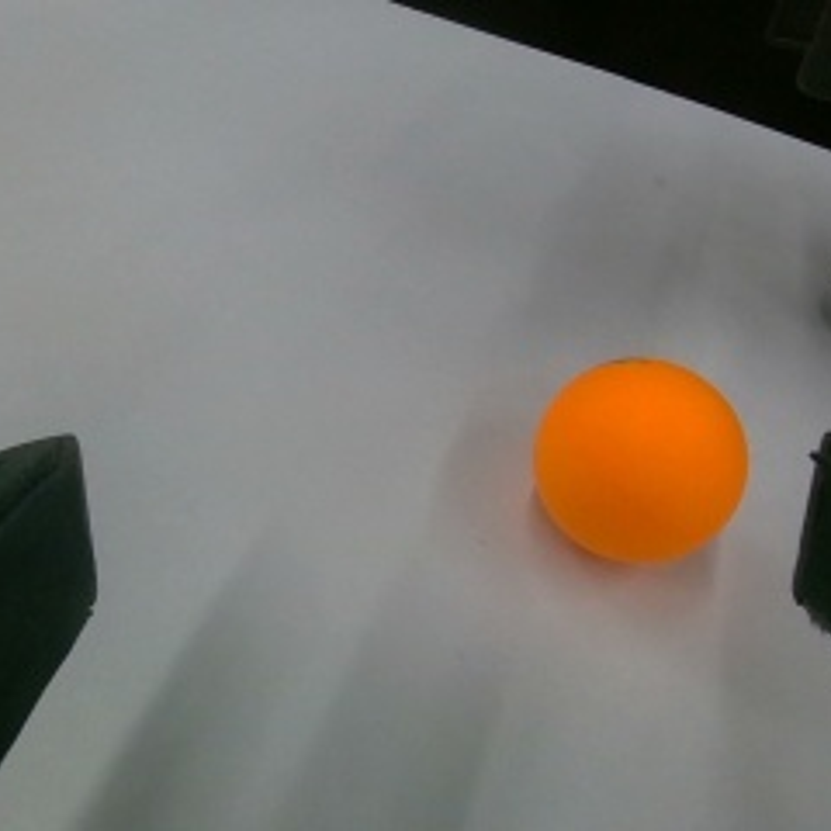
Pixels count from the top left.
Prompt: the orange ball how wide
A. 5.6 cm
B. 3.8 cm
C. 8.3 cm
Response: B.

